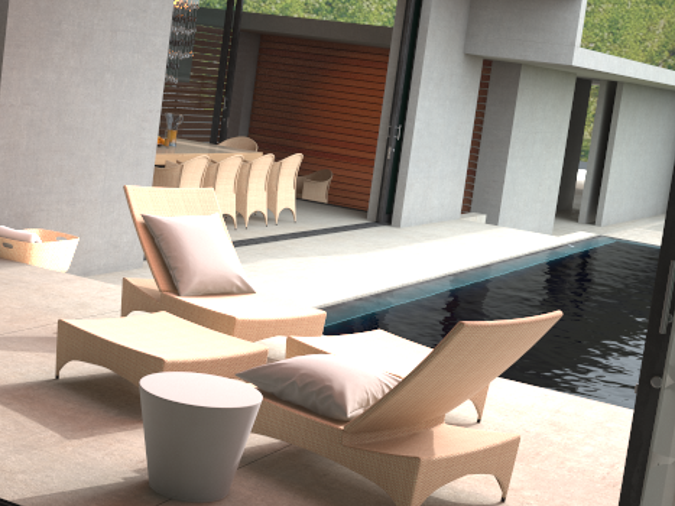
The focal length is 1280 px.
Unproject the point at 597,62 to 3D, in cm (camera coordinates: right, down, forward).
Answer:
(361, -267, 1822)

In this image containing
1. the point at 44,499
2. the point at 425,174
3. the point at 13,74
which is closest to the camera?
the point at 44,499

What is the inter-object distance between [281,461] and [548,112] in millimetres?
17236

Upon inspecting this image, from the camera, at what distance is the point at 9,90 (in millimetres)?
9087

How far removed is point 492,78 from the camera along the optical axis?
20330 mm

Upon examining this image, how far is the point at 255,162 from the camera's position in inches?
564

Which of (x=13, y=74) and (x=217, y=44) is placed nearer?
(x=13, y=74)

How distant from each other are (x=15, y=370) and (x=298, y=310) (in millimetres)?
1757

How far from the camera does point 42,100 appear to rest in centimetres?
946

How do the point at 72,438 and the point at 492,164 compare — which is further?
the point at 492,164

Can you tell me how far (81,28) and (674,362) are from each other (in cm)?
743

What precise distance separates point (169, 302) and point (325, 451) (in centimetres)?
231

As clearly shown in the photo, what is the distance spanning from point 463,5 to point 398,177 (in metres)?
2.61

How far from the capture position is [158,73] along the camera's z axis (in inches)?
427

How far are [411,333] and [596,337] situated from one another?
1.84 metres

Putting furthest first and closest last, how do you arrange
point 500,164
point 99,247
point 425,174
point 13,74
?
1. point 500,164
2. point 425,174
3. point 99,247
4. point 13,74

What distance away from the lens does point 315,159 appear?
72.4ft

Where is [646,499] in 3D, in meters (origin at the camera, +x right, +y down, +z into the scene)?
(0.74, 0.59, 3.20)

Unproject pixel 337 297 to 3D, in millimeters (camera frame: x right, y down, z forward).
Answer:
(-7, 377, 11135)

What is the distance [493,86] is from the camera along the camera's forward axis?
66.7 feet

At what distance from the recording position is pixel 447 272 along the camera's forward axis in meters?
13.4

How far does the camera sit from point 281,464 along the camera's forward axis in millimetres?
5400

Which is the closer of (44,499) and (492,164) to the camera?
(44,499)
